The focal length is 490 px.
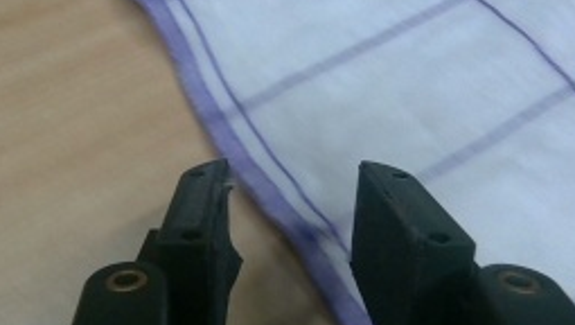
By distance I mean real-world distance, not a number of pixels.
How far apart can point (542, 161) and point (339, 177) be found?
0.057 metres

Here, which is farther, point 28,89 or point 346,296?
point 28,89

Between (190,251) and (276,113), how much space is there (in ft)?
0.258

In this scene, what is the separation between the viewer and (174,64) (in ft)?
0.499

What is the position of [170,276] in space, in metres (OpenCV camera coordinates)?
(-0.018, 0.017, 0.073)

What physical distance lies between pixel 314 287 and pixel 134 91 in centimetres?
7.9

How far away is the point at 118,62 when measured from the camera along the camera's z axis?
151mm

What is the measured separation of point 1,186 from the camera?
0.421ft

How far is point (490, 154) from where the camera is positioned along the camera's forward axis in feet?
0.467

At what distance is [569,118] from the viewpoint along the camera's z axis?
0.150 m

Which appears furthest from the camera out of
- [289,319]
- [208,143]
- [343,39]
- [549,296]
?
[343,39]

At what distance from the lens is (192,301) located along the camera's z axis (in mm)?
73

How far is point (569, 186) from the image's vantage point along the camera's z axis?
139mm

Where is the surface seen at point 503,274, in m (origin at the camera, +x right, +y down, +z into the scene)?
(0.031, 0.016, 0.073)

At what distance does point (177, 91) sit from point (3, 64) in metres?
0.057

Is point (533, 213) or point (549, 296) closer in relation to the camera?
point (549, 296)

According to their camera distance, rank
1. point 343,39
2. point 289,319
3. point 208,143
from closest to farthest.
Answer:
point 289,319, point 208,143, point 343,39

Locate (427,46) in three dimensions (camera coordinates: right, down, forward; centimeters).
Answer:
(4.4, -3.7, 16.1)

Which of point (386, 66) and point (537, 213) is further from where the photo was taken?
point (386, 66)

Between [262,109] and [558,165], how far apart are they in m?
0.084

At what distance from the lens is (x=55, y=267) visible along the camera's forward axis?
0.118 metres

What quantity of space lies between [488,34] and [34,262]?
5.96 inches

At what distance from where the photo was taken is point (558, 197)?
0.449 feet
